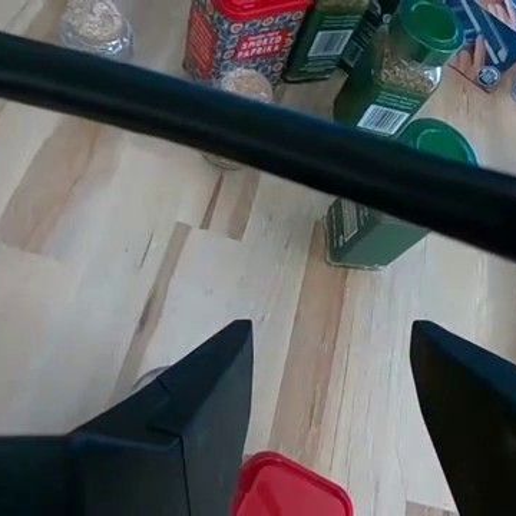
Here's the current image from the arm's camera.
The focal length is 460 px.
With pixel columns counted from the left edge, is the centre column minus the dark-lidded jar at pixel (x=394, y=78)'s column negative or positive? Negative
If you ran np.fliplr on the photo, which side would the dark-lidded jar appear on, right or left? Left
